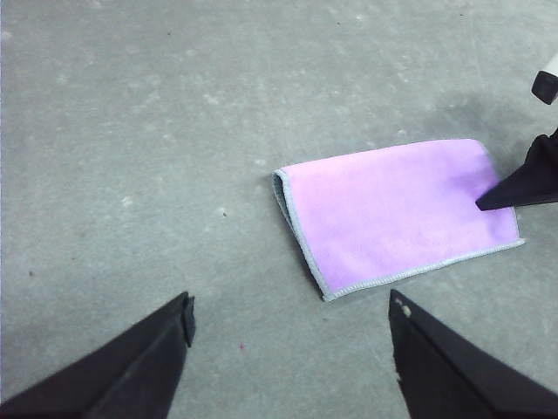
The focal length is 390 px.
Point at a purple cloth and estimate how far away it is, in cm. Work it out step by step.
Pixel: (377, 217)
Edge pixels: (379, 149), (415, 273)
Span in the image = √((415 − 379)² + (273 − 149)²) = 129 px
Physical span ≈ 13.1 cm
Depth = focal length × physical span / span in the image = 390 × 13.1 / 129 = 39.6 cm
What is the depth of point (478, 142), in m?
0.465
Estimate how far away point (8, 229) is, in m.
0.300
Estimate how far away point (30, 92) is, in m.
0.370
